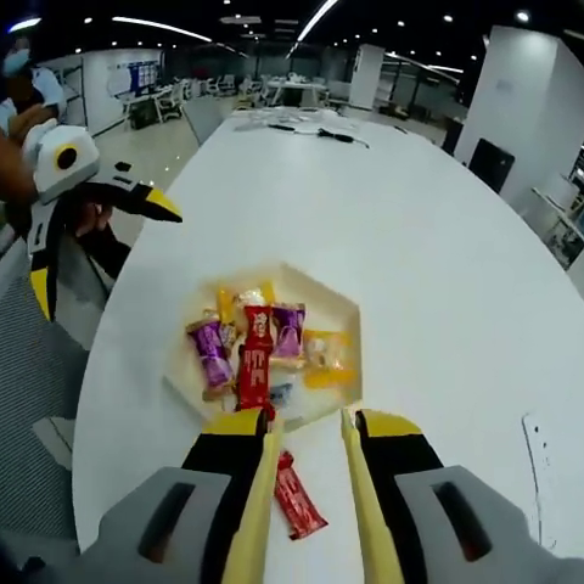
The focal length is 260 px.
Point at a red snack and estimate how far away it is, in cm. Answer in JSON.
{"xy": [260, 337], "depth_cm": 26.9}
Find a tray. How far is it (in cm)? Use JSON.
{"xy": [331, 310], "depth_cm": 31.2}
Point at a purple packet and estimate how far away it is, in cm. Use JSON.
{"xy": [203, 331], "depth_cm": 24.9}
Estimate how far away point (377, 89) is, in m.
4.339
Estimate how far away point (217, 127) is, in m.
0.863
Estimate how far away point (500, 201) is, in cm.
79.7
